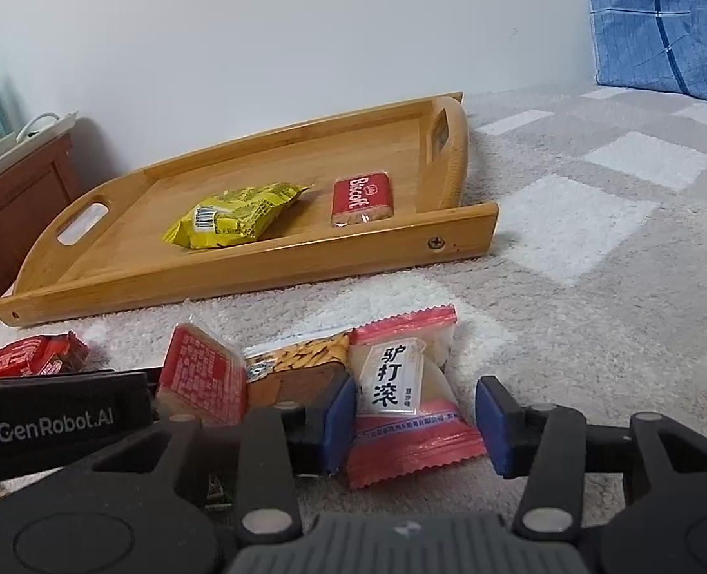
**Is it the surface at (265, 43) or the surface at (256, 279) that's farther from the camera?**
the surface at (265, 43)

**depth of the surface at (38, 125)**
~69.2 centimetres

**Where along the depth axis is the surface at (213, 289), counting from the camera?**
~26.8 centimetres

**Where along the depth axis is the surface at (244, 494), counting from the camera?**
~6.7 centimetres

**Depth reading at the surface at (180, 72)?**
~65.3 centimetres

